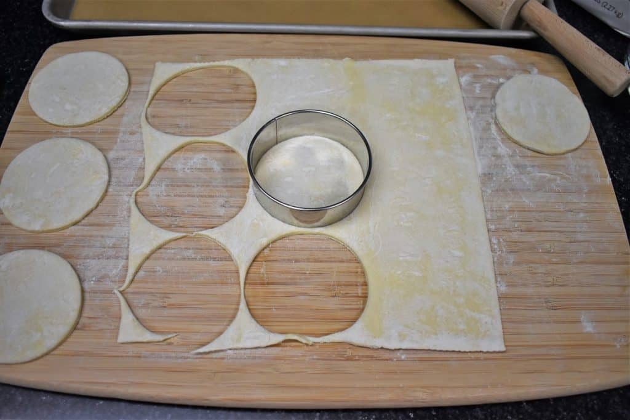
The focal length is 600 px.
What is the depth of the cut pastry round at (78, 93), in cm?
49.7
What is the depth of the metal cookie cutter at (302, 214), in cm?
46.6
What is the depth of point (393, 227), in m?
0.453
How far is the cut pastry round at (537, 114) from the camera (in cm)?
49.8
